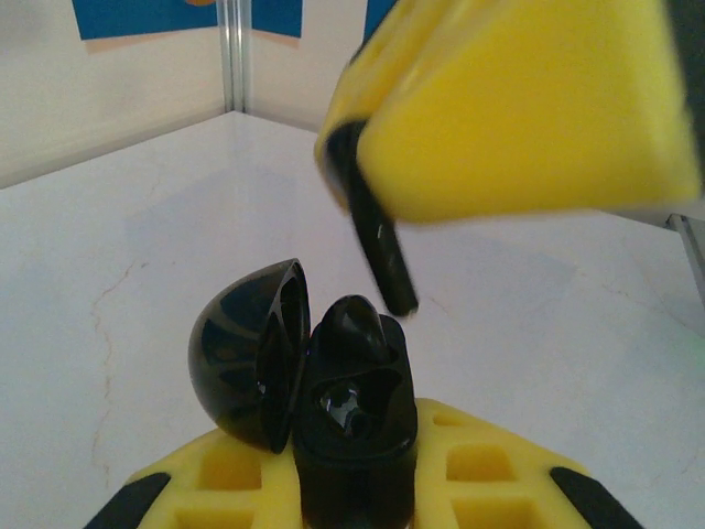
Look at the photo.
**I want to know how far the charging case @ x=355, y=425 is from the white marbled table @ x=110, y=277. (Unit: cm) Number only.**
36.2

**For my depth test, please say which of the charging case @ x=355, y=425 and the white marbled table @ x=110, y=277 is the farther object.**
white marbled table

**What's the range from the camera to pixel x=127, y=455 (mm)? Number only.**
242

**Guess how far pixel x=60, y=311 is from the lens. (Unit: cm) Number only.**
32.8

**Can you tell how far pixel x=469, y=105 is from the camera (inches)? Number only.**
2.0

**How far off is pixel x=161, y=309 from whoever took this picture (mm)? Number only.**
342

